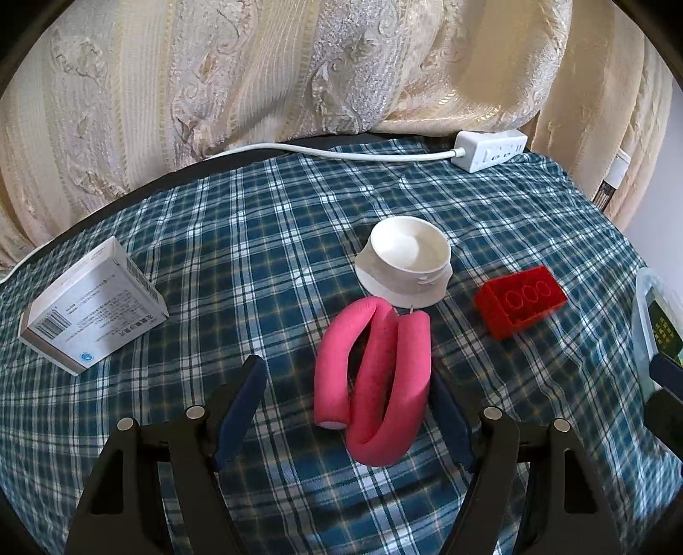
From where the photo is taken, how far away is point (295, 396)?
0.12 metres

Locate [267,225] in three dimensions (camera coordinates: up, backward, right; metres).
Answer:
(0.049, -0.191, -0.057)

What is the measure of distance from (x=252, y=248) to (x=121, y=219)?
192 mm

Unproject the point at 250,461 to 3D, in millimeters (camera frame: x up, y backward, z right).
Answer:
(-79, -97, -42)

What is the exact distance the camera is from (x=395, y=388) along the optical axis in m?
0.09

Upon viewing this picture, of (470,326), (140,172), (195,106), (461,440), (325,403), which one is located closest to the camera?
(461,440)

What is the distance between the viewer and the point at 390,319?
0.12 m

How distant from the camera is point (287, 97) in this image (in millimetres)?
217

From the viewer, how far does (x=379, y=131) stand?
277 millimetres

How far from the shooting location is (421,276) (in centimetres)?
13.8

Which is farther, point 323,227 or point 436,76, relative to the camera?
point 436,76

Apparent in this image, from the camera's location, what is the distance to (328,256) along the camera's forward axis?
0.565 ft

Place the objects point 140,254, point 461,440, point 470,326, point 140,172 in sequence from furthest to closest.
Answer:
point 140,172 → point 140,254 → point 470,326 → point 461,440

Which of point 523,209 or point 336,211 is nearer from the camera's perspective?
point 336,211

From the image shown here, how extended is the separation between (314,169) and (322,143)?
0.06 m

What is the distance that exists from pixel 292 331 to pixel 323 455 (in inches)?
2.63

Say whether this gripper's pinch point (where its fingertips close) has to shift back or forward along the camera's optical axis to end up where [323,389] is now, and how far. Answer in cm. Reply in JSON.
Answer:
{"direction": "back", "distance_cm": 2.8}

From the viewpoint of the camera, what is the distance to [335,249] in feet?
0.57

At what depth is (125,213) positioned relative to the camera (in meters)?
0.21

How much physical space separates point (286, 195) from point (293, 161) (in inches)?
2.72

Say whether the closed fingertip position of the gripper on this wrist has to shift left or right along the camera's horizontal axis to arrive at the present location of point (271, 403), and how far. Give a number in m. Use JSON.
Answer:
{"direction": "left", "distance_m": 0.034}

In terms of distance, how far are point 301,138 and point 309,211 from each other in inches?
5.72

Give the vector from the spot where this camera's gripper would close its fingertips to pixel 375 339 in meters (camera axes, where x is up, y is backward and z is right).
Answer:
(0.012, 0.012, 0.015)

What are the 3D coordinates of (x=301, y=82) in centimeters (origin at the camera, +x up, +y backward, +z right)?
(20.5, -19.8, -4.1)

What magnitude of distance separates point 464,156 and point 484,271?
6.40 inches

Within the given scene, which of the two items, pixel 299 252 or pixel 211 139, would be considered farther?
pixel 211 139

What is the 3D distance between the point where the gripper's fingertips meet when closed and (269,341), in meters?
0.04
